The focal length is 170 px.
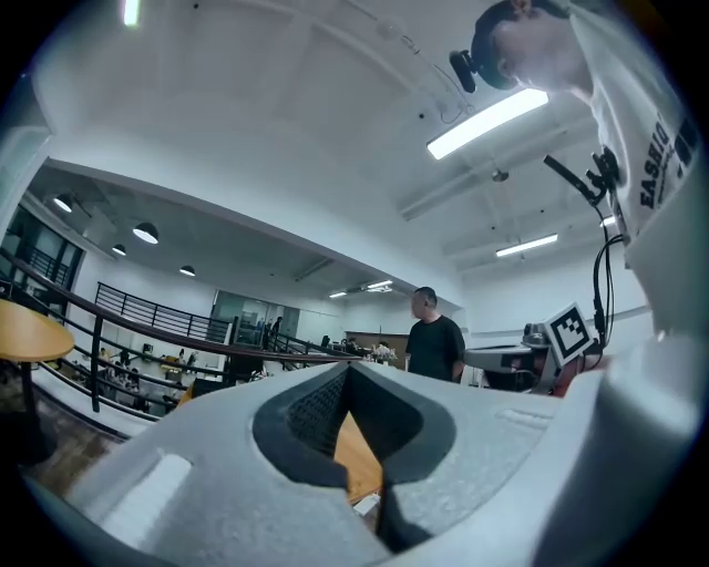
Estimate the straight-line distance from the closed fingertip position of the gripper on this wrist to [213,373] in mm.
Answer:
1626

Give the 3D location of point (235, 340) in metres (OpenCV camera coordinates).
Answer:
(-4.480, 2.298, 5.586)

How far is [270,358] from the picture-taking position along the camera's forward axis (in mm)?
1330

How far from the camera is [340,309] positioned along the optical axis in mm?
7421

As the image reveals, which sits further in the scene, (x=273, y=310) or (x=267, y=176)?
(x=273, y=310)

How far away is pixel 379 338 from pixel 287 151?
600.9 centimetres

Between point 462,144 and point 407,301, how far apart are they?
5098mm

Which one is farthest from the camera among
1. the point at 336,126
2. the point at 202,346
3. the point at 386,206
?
the point at 386,206

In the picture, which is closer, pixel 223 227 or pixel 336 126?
pixel 336 126

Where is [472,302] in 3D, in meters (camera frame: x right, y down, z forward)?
(3.365, 0.593, 4.046)

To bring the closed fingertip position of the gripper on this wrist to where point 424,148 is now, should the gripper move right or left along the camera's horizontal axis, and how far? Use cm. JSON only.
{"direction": "right", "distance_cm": 105.3}

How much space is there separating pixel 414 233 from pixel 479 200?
54.07 inches

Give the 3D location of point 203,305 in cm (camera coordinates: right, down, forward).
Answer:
(-554.9, 88.9, 510.0)

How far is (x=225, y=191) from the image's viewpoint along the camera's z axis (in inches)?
50.84

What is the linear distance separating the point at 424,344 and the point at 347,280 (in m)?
5.536

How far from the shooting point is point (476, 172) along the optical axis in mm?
1874

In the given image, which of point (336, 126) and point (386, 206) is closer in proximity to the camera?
point (336, 126)

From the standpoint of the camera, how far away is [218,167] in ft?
4.170

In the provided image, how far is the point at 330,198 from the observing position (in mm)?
2079

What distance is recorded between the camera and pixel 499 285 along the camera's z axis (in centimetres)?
360.0

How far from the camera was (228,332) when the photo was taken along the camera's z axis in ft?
16.436

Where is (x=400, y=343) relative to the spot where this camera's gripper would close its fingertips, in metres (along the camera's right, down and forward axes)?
(1.677, 2.073, 5.288)

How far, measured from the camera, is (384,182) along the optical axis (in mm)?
2577

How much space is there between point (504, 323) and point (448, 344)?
383.2 centimetres

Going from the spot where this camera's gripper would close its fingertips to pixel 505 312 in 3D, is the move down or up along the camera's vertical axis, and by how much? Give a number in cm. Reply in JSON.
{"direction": "down", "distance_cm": 74.0}

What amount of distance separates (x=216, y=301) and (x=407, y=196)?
281.71 inches

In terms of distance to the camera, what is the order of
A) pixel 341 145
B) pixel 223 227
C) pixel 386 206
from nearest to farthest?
pixel 341 145 → pixel 386 206 → pixel 223 227
